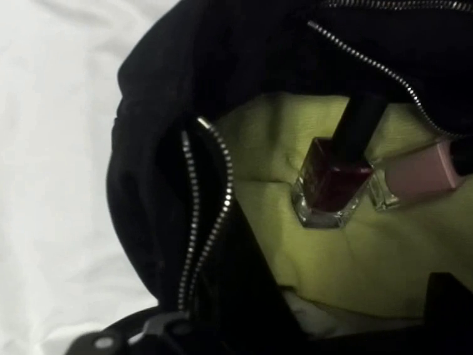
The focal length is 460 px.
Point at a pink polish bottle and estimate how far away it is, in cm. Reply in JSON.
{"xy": [418, 176], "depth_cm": 23.5}
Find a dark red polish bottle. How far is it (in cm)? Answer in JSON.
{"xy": [337, 168], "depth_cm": 23.4}
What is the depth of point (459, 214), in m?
0.251
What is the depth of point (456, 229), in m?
0.253
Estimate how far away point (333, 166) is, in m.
0.234
